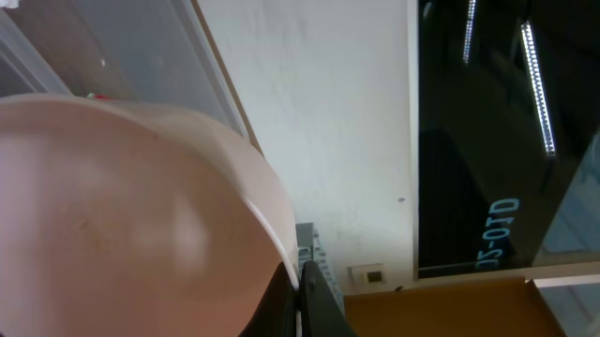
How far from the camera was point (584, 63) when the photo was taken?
60.2 cm

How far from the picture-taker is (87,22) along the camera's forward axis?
281 millimetres

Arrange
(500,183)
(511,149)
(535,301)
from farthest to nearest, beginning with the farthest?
(535,301) > (500,183) > (511,149)

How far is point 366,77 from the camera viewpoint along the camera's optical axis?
0.630 m

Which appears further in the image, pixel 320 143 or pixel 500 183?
pixel 500 183

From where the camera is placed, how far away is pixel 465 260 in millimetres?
1091

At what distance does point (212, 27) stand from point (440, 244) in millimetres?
944

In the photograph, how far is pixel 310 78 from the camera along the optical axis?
63.3 centimetres

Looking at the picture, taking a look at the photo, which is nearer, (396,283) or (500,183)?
(500,183)

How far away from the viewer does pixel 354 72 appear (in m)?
0.622

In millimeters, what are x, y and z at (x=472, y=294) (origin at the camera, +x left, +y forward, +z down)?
(-683, 1196, 497)

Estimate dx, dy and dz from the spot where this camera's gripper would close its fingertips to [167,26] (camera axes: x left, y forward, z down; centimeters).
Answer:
(12.5, 19.1, -16.9)

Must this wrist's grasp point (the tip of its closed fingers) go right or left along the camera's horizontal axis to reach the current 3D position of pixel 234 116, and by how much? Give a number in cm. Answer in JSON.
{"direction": "left", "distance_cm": 7.5}

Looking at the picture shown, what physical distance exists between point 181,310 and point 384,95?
61.3cm

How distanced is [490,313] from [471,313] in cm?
6.8

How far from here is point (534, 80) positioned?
62.7cm

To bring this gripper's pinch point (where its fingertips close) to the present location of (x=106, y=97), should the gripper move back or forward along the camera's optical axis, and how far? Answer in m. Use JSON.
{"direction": "forward", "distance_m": 0.196}

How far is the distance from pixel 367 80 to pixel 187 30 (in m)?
0.427

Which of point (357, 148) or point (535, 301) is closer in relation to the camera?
point (357, 148)

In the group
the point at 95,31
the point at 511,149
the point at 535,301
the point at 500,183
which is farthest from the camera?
the point at 535,301

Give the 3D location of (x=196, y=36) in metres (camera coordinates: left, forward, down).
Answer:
(0.101, 0.294, -0.129)

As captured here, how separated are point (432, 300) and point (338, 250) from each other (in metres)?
0.490

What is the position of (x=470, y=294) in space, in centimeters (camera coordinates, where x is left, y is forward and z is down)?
(-67.3, 119.8, 49.8)

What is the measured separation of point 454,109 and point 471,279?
2.715 ft

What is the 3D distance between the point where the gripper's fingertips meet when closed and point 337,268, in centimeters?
110.8

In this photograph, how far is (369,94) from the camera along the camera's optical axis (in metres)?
0.654

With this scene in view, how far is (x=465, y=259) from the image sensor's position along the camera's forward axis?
42.97 inches
